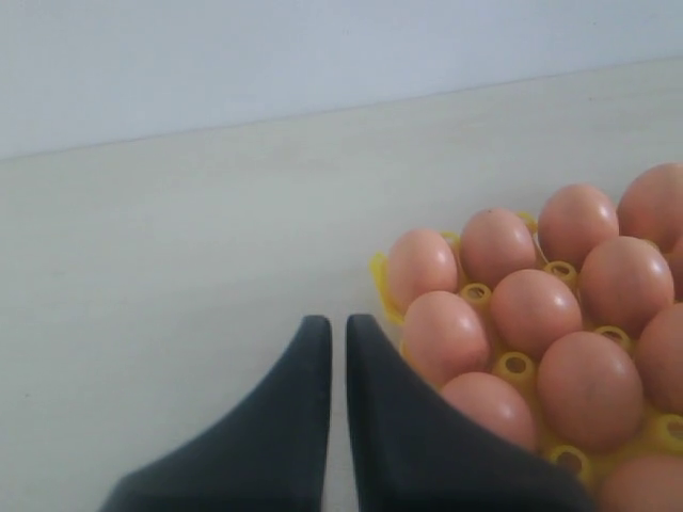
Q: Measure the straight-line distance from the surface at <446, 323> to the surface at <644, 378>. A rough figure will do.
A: 10 cm
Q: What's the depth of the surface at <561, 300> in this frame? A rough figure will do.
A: 28 cm
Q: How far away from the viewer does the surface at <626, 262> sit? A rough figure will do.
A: 29 cm
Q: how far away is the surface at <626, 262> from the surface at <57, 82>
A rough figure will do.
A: 55 cm
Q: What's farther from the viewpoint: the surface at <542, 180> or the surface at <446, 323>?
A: the surface at <542, 180>
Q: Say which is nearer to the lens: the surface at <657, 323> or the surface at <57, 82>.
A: the surface at <657, 323>
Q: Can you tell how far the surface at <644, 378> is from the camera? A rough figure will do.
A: 26 cm
